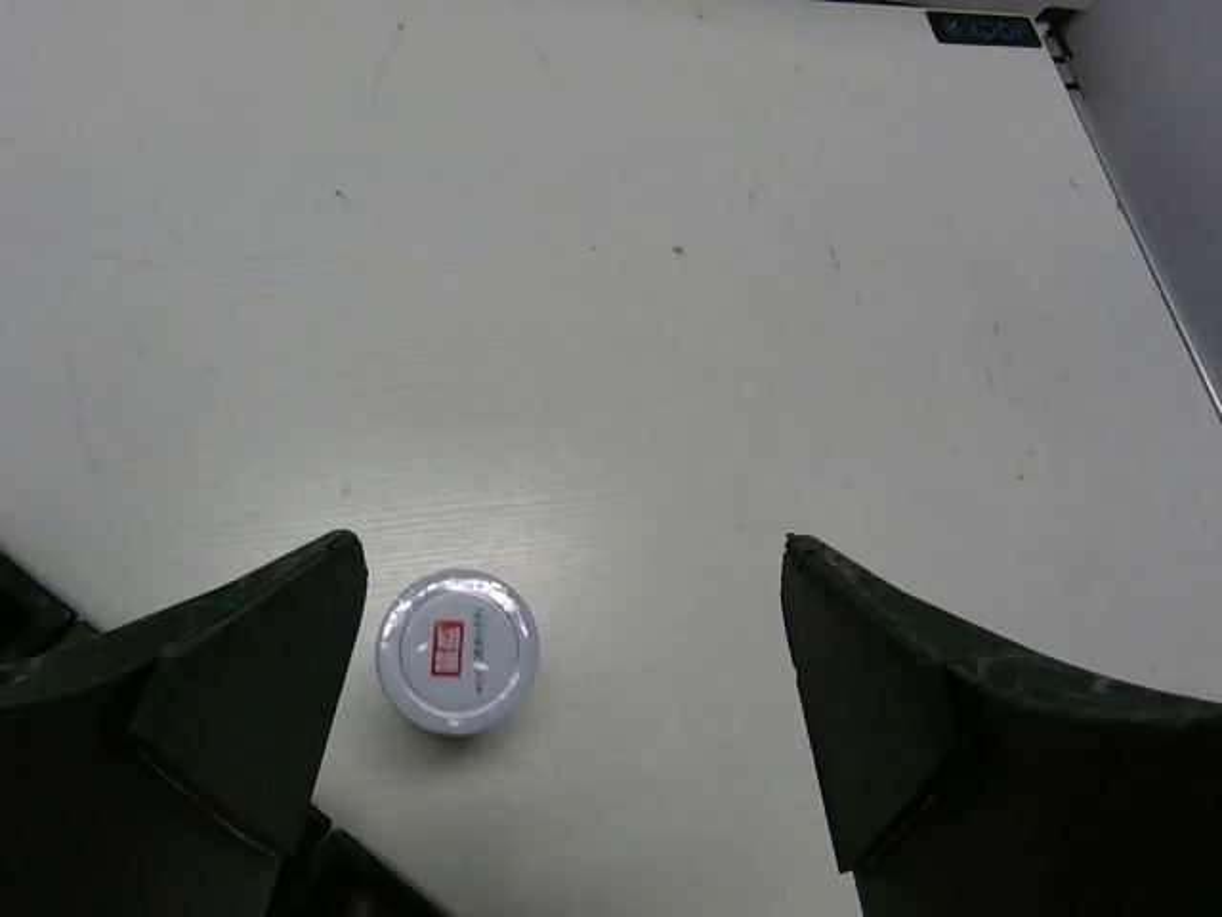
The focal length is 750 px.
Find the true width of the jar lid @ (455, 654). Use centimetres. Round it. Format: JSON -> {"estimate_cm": 6}
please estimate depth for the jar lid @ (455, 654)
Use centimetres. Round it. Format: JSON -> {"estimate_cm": 28}
